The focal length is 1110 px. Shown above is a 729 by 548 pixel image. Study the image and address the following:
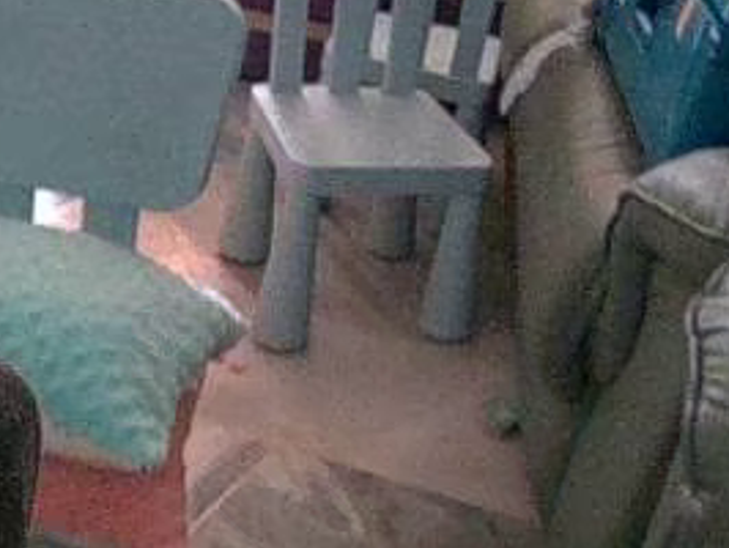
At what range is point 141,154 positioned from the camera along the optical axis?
95.9 centimetres

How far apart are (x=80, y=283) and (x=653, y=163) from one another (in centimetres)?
61.6

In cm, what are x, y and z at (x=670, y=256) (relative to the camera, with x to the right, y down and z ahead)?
(25.4, -1.4, 94.8)

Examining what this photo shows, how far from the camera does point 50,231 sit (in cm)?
90.3

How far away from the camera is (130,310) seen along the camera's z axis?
0.82m

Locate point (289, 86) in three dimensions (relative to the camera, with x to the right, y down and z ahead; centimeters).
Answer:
(-12.1, -29.4, 176.5)

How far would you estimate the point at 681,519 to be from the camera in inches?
27.47

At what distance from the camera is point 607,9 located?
1582 millimetres

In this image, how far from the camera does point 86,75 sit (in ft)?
3.08

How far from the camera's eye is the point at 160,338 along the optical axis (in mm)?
817

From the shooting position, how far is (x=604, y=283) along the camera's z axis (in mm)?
1095

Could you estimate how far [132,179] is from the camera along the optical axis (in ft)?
3.17

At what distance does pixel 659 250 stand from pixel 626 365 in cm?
15.9

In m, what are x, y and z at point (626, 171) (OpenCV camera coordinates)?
(0.280, -0.109, 1.222)
